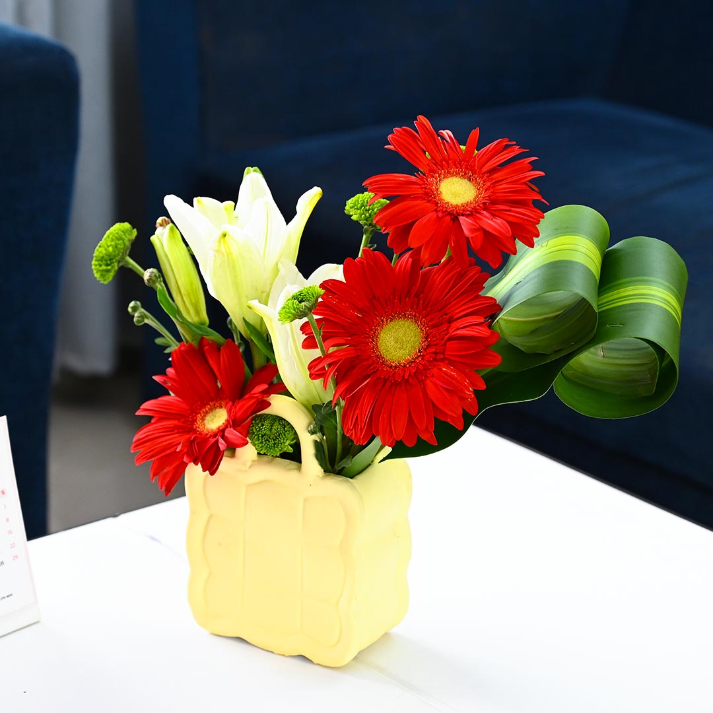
The flower arrangement seen at (397, 313) sits 80.0 centimetres from the camera.
In this image, the depth of the red gerbera daisy seen at (403, 345) is roughly 78.8 centimetres.
Between the spot at pixel (173, 558) and the white lily flower seen at (241, 241), the one closer to the camera is the white lily flower seen at (241, 241).
The yellow ceramic vase seen at (299, 550) has a depth from the camera of 91.2 centimetres.
The distance from the camera to the spot at pixel (151, 543) is 107.8 centimetres.
The spot at pixel (499, 455) lies at roughly 122.9 centimetres from the camera.
